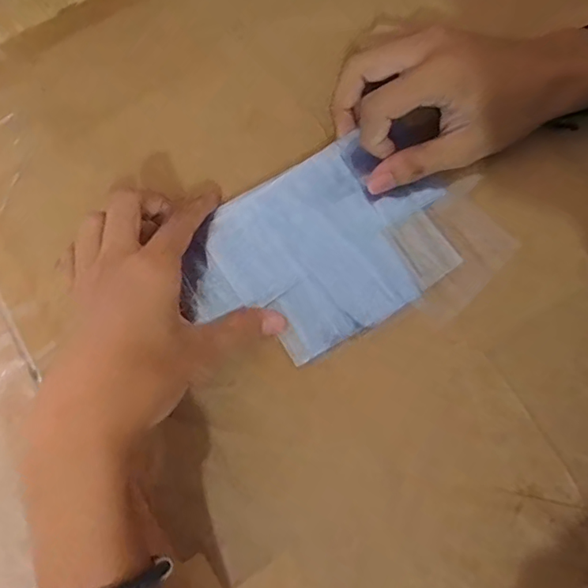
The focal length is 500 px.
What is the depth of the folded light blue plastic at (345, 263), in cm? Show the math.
Edges: (202, 322), (472, 174)
Real span ≈ 18.6 cm
Span in the image = √((472 - 202)² + (322 - 174)²) = 308 px
Distance from the camera = focal length × real span / span in the image = 500 × 18.6 / 308 = 30.2 cm
